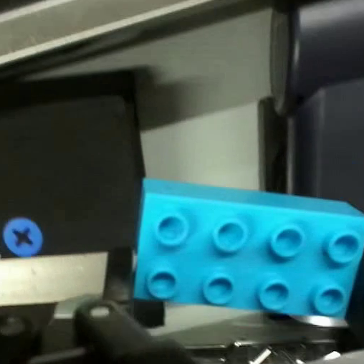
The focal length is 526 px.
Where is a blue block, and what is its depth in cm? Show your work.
Position in the image: (249, 254)
Opposite edges: (139, 238), (359, 263)
Apparent size = sqrt((359 - 139)**2 + (263 - 238)**2) = 221 px
Physical size ~ 6.5 cm
Depth = focal length * physical size / apparent size = 526 * 6.5 / 221 = 15.5 cm
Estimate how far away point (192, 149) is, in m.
0.320
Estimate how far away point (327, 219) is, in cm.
14.7
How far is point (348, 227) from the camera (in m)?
0.149
